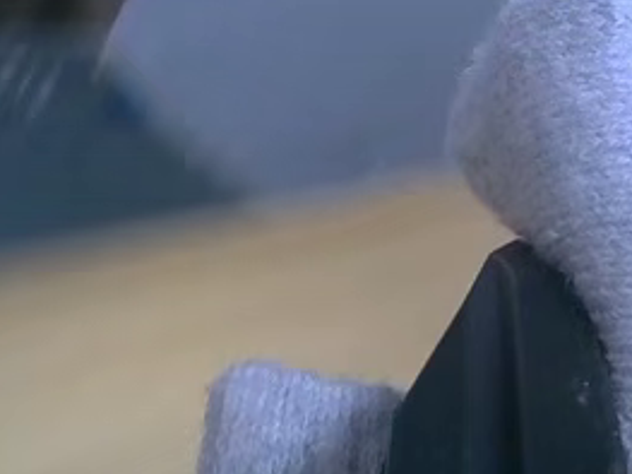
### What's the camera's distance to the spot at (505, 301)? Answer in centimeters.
7.3 cm

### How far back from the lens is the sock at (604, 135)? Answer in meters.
0.075 m

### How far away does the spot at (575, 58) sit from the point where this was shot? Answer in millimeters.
79 mm

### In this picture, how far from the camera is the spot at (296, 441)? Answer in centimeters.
8.6 cm

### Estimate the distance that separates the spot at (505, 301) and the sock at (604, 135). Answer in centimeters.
1.6 cm

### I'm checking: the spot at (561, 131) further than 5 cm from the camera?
Yep

